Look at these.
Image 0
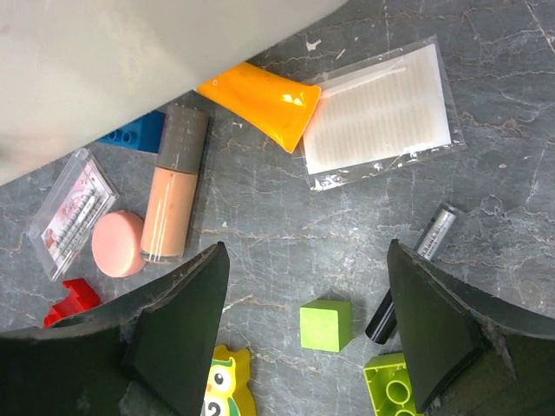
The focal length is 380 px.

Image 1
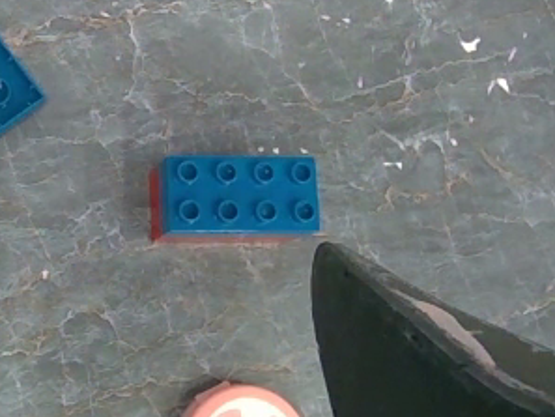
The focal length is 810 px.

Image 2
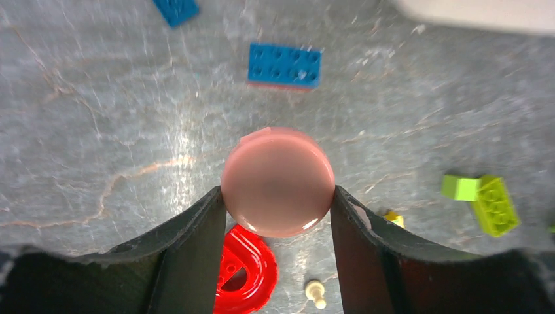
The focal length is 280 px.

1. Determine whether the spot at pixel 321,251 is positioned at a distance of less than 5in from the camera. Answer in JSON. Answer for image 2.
{"estimate": false}
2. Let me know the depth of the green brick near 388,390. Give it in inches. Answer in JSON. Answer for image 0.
{"estimate_in": 7.9}
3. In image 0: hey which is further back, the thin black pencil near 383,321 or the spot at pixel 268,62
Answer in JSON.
{"estimate": "spot at pixel 268,62"}
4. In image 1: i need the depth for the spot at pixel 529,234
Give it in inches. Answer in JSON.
{"estimate_in": 16.7}
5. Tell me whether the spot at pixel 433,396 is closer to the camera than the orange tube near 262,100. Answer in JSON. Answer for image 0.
{"estimate": true}
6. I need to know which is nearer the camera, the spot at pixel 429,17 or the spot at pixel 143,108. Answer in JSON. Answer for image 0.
{"estimate": "spot at pixel 143,108"}
